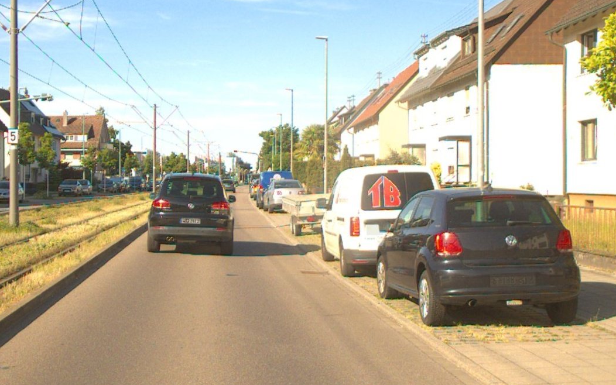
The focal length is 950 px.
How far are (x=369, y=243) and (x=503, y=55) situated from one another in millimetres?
28210

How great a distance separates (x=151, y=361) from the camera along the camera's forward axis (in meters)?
8.14

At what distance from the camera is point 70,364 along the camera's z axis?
311 inches

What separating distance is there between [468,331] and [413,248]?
39.9 inches

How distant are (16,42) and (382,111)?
47.7 m

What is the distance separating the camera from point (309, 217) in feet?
84.6

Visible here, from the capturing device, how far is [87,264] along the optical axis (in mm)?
15626

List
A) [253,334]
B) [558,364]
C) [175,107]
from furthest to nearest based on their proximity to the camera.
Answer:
[175,107] > [253,334] > [558,364]

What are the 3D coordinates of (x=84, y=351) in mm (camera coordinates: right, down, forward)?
(-2038, 1382, 8493)

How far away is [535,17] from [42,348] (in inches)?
1442

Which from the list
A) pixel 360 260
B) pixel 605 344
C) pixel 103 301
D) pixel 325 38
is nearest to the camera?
pixel 605 344

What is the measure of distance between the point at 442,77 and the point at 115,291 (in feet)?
129

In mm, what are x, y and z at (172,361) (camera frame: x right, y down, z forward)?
(-1196, 1421, 8289)

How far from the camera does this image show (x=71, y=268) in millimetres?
15113

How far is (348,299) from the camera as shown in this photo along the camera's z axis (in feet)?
43.2

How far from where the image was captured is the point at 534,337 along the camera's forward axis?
31.9 ft

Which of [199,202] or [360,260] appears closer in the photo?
[360,260]

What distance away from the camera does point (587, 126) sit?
31.5 meters

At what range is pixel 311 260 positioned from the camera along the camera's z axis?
1960 centimetres

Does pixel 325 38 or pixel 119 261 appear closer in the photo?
pixel 119 261

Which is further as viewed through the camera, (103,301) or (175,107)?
(175,107)

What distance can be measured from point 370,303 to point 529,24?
1240 inches

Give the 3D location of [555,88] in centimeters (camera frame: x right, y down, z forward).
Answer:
(1055, -426, 4159)
